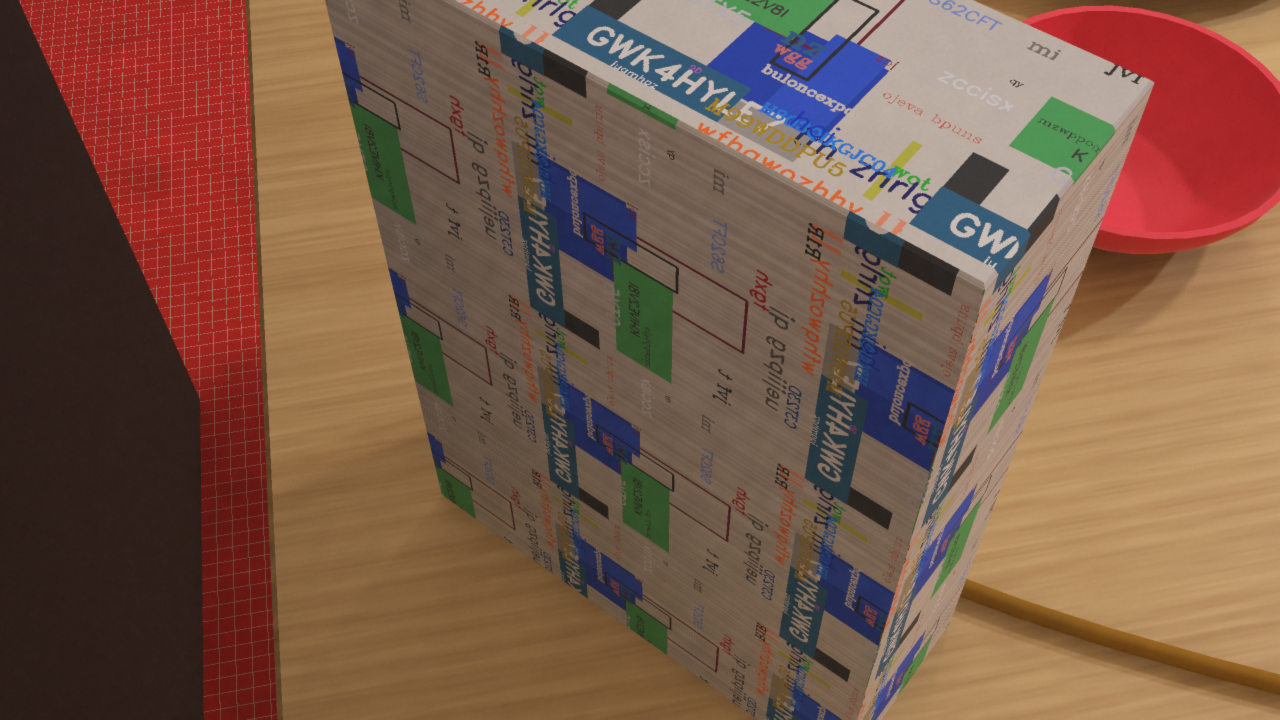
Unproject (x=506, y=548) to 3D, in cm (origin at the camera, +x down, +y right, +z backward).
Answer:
(5.9, -4.2, -43.7)

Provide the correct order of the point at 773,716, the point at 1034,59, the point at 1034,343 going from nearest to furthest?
the point at 1034,59 → the point at 1034,343 → the point at 773,716

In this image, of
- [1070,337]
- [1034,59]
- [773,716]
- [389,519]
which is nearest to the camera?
[1034,59]

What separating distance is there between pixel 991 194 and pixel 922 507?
0.071 metres

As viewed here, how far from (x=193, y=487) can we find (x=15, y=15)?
446 mm

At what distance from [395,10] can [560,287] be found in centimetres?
6.9

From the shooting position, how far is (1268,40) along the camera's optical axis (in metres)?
0.574

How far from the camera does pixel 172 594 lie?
1077mm

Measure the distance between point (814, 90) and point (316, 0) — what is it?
0.401m

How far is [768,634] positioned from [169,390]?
92.6cm

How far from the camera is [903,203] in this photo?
23.0 cm

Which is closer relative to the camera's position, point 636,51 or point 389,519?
point 636,51

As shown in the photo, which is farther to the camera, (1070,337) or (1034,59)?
(1070,337)

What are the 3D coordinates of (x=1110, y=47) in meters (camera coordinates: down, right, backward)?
(-0.120, 0.181, -0.541)

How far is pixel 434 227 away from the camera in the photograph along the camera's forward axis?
327 mm

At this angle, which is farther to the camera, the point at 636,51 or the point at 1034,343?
the point at 1034,343

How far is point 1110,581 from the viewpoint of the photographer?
42.9 cm

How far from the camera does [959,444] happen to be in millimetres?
273

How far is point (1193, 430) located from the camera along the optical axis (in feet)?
1.513

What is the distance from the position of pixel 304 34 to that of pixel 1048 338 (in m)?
0.386

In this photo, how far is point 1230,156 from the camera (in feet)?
1.702

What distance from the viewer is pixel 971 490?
317mm

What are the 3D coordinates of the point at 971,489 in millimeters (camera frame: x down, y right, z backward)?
(29, 75, -317)
